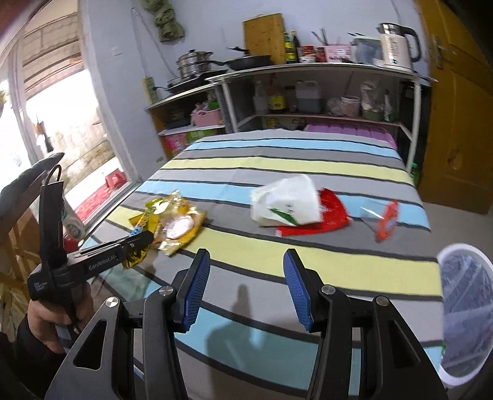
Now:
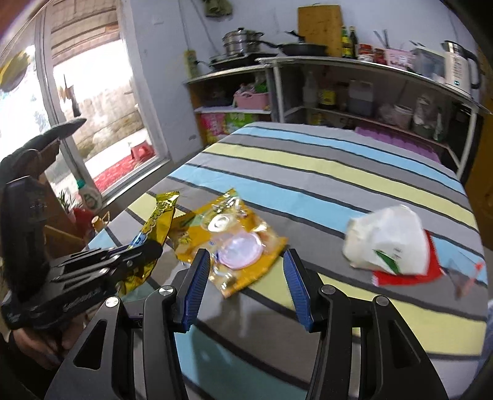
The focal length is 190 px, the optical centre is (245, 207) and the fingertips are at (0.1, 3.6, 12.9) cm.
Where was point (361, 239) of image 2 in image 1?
[255, 202]
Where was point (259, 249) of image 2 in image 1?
[191, 224]
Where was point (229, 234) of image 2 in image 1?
[173, 219]
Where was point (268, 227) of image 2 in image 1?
[196, 209]
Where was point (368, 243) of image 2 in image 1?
[260, 204]
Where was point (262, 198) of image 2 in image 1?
[198, 194]
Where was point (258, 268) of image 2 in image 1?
[189, 235]
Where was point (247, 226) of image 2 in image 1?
[184, 211]
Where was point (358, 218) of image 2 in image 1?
[256, 189]
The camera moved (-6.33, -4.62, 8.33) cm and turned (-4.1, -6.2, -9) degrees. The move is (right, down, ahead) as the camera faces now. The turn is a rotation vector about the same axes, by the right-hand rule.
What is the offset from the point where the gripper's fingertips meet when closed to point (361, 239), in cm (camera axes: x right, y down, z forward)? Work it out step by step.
Same point in image 1: (255, 202)
Lens distortion: too large to triangulate
Depth by eye ≈ 14.3 cm
Right of the camera ≈ 10.3 cm
Down from the camera ≈ 2.9 cm
Offset = (right, down, depth) - fingertips = (10.3, 2.9, 14.3) - (0.1, 3.6, 12.9) = (10.2, -0.7, 1.4) cm
Would the fingertips close on that exact spot? no
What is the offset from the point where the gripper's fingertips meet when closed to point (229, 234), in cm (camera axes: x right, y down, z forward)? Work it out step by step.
Same point in image 1: (173, 219)
Lens distortion: small
Corrected for the turn = (173, 219) rotated by (4.1, 6.2, 9) degrees = (196, 196)
Shift in y = 196 - 234 = -38 px
Pixels from centre = 196 - 207 = -11 px
Depth = (focal length × move down - pixels from centre × move ahead) / shift = (190 × (-4.62) - (-11) × 8.33) / (-38) = (-877.8 - (-91.63)) / (-38) = -786.17 / (-38) = 20.7 cm
Right of the camera = (x - centre x) × depth / focal length = (229 - 245) × 20.7 / 190 = -1.7 cm
Down from the camera = (y - centre y) × depth / focal length = (234 - 207) × 20.7 / 190 = 2.9 cm
Offset = (right, down, depth) - fingertips = (-1.7, 2.9, 20.7) - (0.1, 3.6, 12.9) = (-1.8, -0.7, 7.8) cm
Would the fingertips close on that exact spot? no
